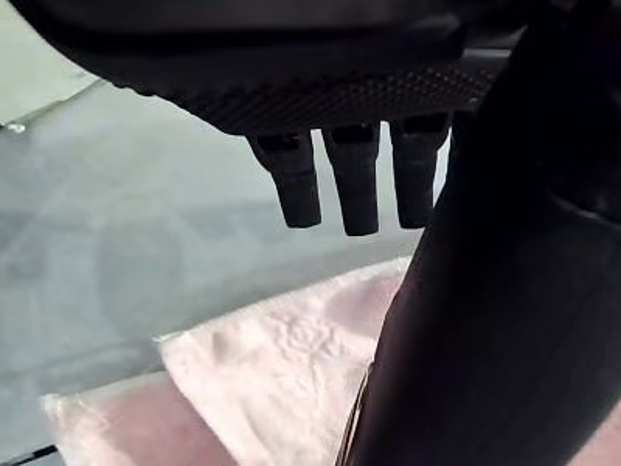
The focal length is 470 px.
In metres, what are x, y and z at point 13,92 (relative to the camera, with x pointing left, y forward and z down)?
(0.184, 0.342, -0.088)

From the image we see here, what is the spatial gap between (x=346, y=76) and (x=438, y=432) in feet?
0.163

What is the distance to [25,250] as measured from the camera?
1.188ft

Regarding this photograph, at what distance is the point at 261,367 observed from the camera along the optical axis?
0.229 metres

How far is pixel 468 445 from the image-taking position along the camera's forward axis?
0.056 m

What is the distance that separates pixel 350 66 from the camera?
0.064 meters

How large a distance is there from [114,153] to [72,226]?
0.058 m

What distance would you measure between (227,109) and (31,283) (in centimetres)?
33.7

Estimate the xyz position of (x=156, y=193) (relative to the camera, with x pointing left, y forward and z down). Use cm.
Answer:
(9.5, 32.1, -2.4)

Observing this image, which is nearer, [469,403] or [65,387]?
[469,403]

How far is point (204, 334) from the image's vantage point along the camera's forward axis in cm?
22.1

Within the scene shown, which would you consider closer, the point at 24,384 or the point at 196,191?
the point at 196,191

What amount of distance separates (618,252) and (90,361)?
354 millimetres

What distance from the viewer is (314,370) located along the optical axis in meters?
0.226

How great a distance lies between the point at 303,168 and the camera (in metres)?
0.136

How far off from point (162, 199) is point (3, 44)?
11.4 cm

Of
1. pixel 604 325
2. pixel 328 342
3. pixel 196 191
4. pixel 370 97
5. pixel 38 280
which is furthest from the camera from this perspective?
pixel 38 280

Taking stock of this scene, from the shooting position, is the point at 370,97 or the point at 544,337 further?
the point at 370,97

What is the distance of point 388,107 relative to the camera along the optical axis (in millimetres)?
76

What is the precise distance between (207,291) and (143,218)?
64 mm

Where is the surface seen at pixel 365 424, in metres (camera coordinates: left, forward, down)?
(-0.008, 0.069, 0.029)

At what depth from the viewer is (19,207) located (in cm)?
36.5

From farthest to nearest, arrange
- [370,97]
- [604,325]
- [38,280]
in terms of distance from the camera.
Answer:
1. [38,280]
2. [370,97]
3. [604,325]
